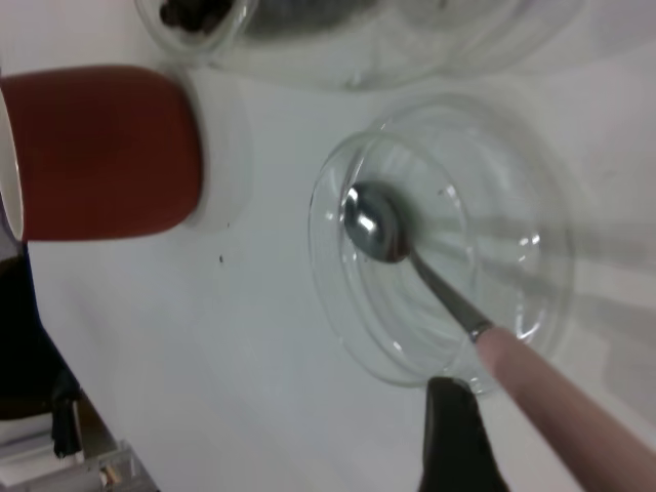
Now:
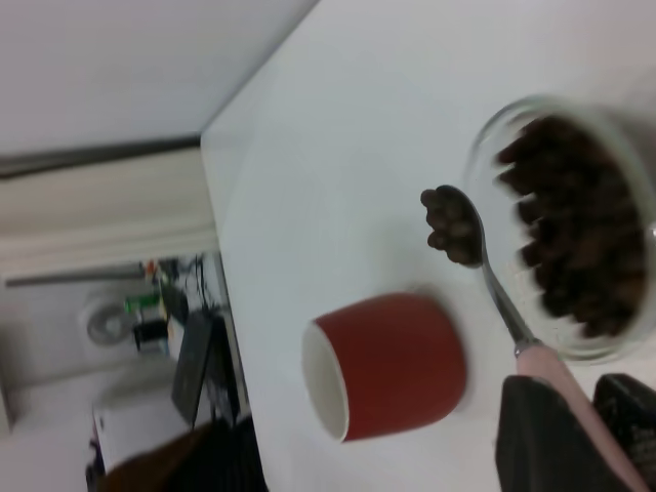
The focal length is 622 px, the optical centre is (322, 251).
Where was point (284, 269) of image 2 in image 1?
[49, 56]
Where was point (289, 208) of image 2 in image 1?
out of view
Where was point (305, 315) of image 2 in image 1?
hidden
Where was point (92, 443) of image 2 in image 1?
out of view
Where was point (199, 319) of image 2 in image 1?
out of view
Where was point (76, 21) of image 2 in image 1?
out of view
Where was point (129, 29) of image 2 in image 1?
out of view
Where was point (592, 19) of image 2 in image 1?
out of view
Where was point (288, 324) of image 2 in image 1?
hidden
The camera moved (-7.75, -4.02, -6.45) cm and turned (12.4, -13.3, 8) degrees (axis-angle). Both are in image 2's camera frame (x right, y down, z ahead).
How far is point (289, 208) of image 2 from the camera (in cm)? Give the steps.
Match in image 1: out of view, so can't triangulate
Estimated depth ≈ 64.8 cm
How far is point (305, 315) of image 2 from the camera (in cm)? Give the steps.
Match in image 1: hidden, so can't triangulate
Estimated depth ≈ 66.7 cm
